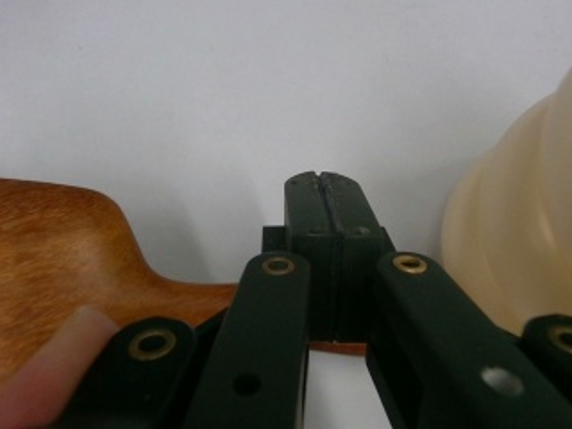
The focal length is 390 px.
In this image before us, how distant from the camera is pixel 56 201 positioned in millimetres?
132

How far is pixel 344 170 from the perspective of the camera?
0.18m

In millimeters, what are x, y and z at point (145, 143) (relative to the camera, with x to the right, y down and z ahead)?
(-65, -33, 180)

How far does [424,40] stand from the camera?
0.20 meters

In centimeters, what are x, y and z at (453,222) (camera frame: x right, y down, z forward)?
(6.4, 0.3, 14.8)

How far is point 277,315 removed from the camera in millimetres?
62

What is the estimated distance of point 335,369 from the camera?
0.15m

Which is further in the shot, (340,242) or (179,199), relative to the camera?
(179,199)

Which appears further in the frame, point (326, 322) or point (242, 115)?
point (242, 115)

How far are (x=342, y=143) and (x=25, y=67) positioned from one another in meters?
0.16

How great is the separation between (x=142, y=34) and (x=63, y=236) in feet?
0.41

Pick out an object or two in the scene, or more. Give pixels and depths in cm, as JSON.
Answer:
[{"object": "brush", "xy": [0, 260], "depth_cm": 11.9}]

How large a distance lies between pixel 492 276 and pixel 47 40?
23.0 cm

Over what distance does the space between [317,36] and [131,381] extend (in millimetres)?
194

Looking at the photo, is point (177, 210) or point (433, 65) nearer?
point (177, 210)

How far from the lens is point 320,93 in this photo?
0.19m

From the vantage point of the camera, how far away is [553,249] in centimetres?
9.9

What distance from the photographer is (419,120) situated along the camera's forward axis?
0.617 feet
